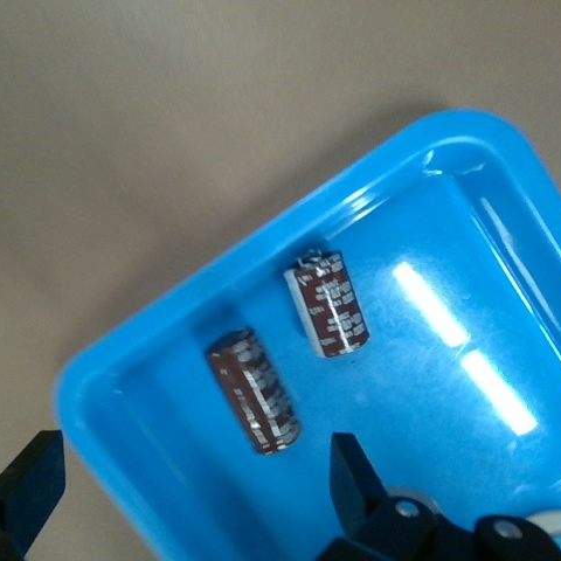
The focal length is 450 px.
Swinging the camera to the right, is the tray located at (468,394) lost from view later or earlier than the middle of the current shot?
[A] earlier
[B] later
B
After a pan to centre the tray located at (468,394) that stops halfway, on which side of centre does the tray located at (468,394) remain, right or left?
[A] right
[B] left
A
